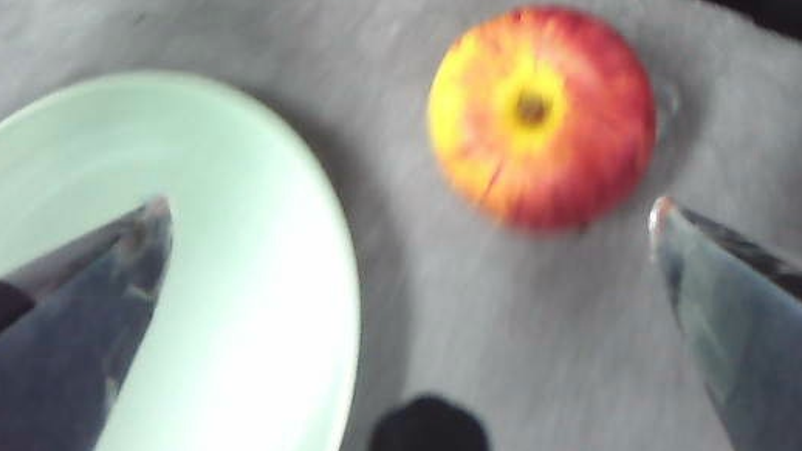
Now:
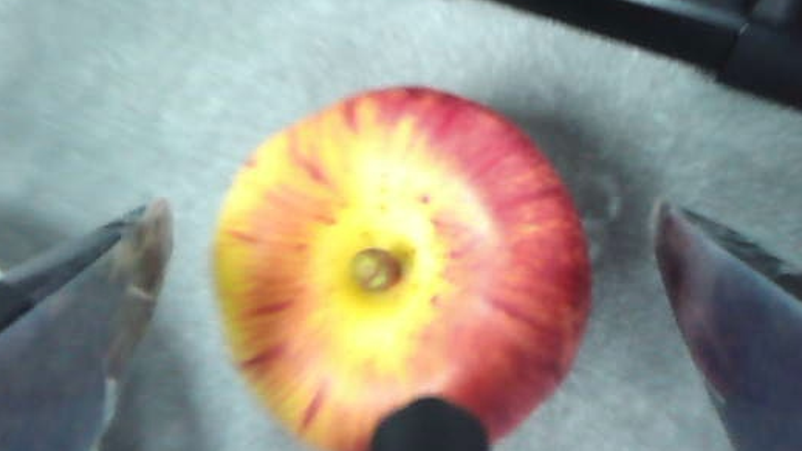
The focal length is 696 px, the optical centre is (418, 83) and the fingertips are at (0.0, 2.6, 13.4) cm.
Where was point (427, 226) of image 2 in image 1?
[562, 81]
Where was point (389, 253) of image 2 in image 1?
[539, 96]
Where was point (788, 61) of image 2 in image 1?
out of view
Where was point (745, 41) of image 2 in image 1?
out of view
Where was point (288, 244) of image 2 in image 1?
[482, 88]
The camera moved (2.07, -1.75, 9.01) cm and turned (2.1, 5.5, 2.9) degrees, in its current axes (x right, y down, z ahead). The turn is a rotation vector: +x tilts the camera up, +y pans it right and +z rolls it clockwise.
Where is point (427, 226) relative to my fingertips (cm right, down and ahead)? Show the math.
Match in image 1: (562, 81)
Lens distortion: small
With the camera's turn undone = (562, 81) rotated by (-2.1, -5.5, -2.9) degrees = (494, 101)
Parallax in y = 101 - 226 = -125 px
Pixels from centre = 101 - 83 = 18 px
Depth = (focal length * move down - pixels from centre * move ahead) / parallax = (696 * (-1.75) - 18 * 9.01) / (-125) = (-1218 - 162.18) / (-125) = -1380.18 / (-125) = 11.0 cm
Right of the camera = (x - centre x) * depth / focal length = (427 - 418) * 11.0 / 696 = 0.1 cm
Down from the camera = (y - centre y) * depth / focal length = (226 - 83) * 11.0 / 696 = 2.3 cm
From the fingertips = (right, down, depth) - fingertips = (0.1, 2.3, 11.0) - (0.0, 2.6, 13.4) = (0.1, -0.3, -2.4) cm
Is that point where the fingertips would close? maybe
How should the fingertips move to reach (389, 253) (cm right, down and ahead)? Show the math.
Match in image 1: (539, 96)
Lens distortion: small
With the camera's turn undone = (539, 96) rotated by (-2.1, -5.5, -2.9) degrees = (472, 117)
Parallax in y = 117 - 253 = -136 px
Pixels from centre = 117 - 83 = 34 px
Depth = (focal length * move down - pixels from centre * move ahead) / parallax = (696 * (-1.75) - 34 * 9.01) / (-136) = (-1218 - 306.34) / (-136) = -1524.34 / (-136) = 11.2 cm
Right of the camera = (x - centre x) * depth / focal length = (389 - 418) * 11.2 / 696 = -0.5 cm
Down from the camera = (y - centre y) * depth / focal length = (253 - 83) * 11.2 / 696 = 2.7 cm
From the fingertips = (right, down, depth) - fingertips = (-0.5, 2.7, 11.2) - (0.0, 2.6, 13.4) = (-0.5, 0.1, -2.2) cm
Is that point where the fingertips would close? yes
